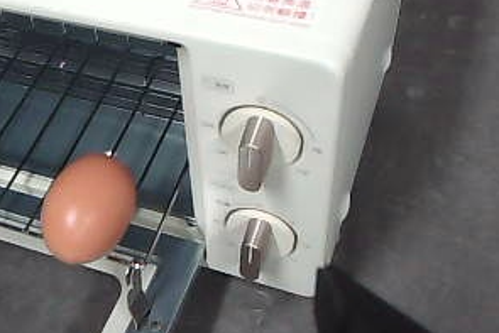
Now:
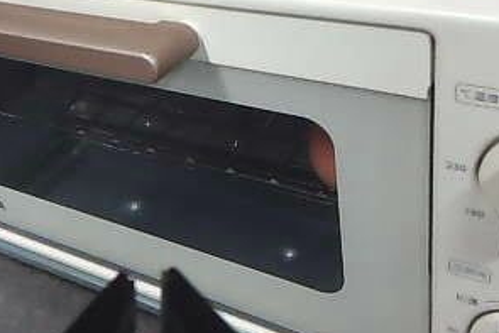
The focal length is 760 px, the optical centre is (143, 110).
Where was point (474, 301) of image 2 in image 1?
[227, 204]
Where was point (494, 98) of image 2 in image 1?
[226, 86]
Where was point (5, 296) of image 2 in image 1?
out of view
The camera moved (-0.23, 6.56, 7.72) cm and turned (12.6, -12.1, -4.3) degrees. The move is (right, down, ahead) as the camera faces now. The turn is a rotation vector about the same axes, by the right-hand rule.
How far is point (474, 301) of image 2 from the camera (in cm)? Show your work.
Match in image 1: (227, 204)
Lens distortion: small
Without the rotation = (227, 204) rotated by (-12.6, 12.1, 4.3) degrees = (391, 404)
Parallax in y = 404 - 301 = 103 px
Pixels from centre = 404 - 110 = 294 px
Depth = (focal length * move down - pixels from centre * move ahead) / parallax = (760 * 6.56 - 294 * 7.72) / 103 = (4985.6 - 2269.68) / 103 = 2715.92 / 103 = 26.4 cm
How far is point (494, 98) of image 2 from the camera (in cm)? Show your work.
Match in image 1: (226, 86)
Lens distortion: small
Without the rotation = (226, 86) rotated by (-12.6, 12.1, 4.3) degrees = (394, 271)
Parallax in y = 271 - 98 = 173 px
Pixels from centre = 271 - 110 = 161 px
Depth = (focal length * move down - pixels from centre * move ahead) / parallax = (760 * 6.56 - 161 * 7.72) / 173 = (4985.6 - 1242.92) / 173 = 3742.68 / 173 = 21.6 cm
